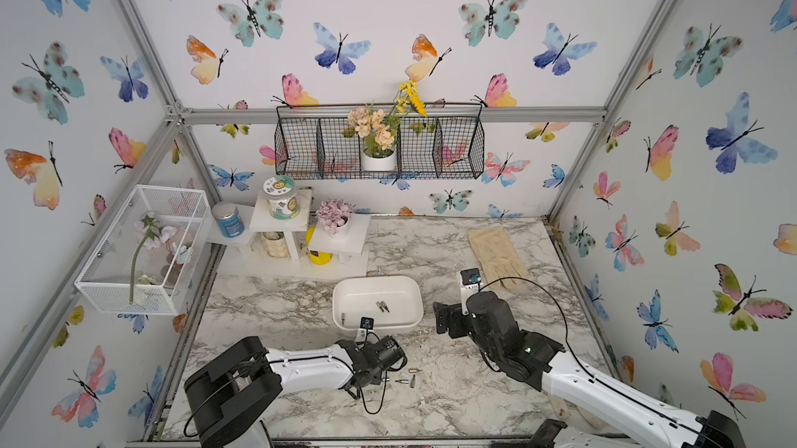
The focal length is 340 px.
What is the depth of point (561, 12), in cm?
79.1
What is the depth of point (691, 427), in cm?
42.6
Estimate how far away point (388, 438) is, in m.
0.804
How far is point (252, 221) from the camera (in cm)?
92.0
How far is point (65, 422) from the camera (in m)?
0.633
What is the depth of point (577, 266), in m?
1.147
